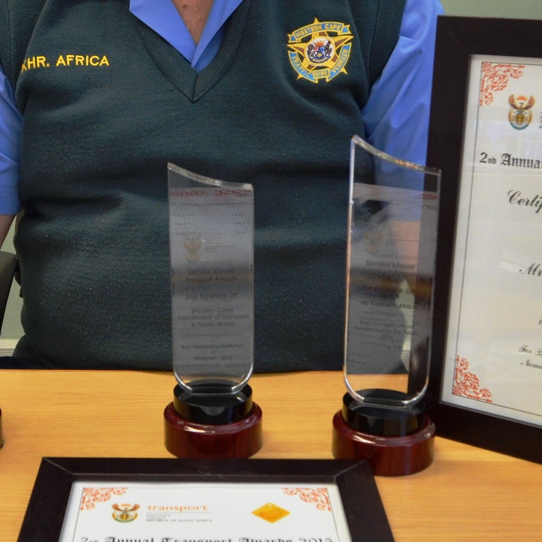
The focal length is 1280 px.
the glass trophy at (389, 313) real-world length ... 23.0 cm
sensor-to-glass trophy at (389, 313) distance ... 93.3 cm
